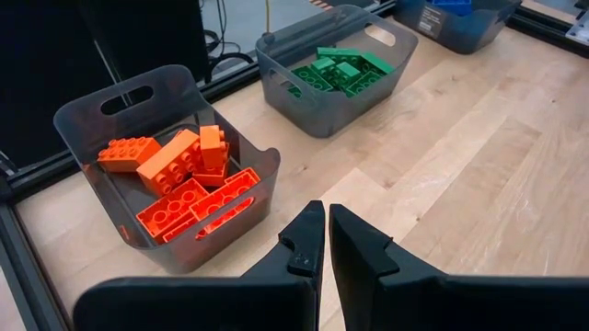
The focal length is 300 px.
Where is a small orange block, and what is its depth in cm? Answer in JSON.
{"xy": [213, 146], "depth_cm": 29.6}
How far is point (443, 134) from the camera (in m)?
0.405
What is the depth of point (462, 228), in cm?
31.7
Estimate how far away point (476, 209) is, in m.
0.333
